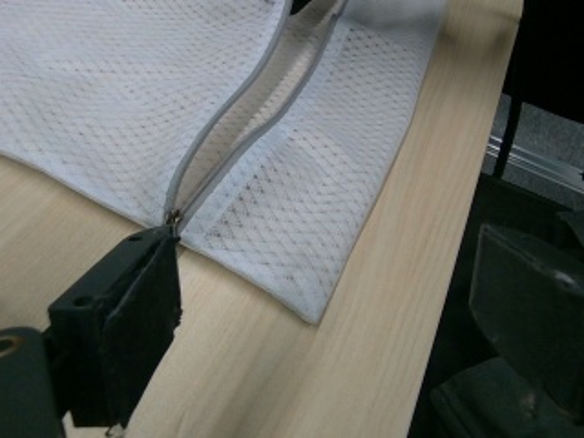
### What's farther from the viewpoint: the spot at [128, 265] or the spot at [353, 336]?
the spot at [353, 336]

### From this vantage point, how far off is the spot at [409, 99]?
0.269 metres

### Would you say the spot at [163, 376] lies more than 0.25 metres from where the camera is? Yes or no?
no

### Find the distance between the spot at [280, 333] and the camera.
0.174 metres

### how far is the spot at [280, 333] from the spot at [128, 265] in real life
0.108 metres

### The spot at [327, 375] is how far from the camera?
0.167 metres

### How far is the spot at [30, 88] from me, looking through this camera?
0.226 metres

